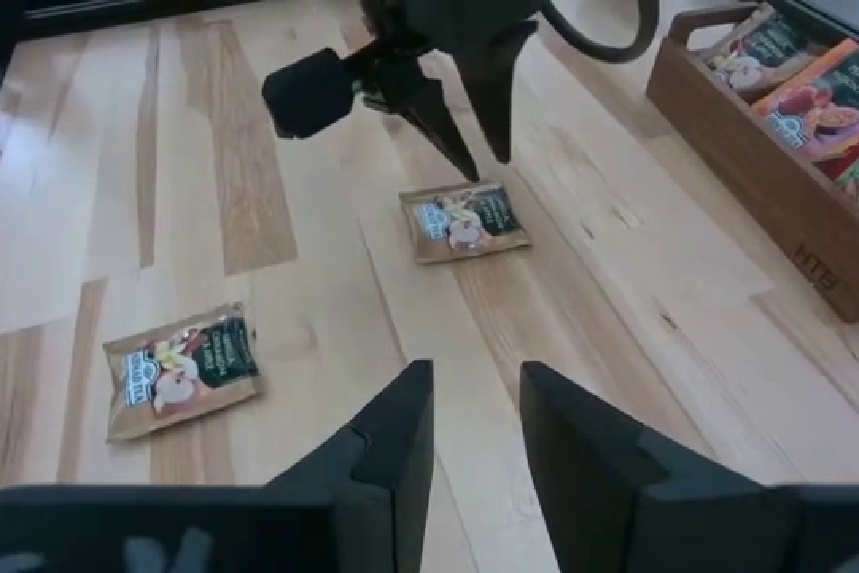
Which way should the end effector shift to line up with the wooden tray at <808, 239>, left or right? Right.
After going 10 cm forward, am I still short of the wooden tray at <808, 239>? Yes.
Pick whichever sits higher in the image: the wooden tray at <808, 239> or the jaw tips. The wooden tray at <808, 239>.
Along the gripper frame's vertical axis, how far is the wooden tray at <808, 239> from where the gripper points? Down: 2.1 cm.
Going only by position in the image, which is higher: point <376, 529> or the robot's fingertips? The robot's fingertips.
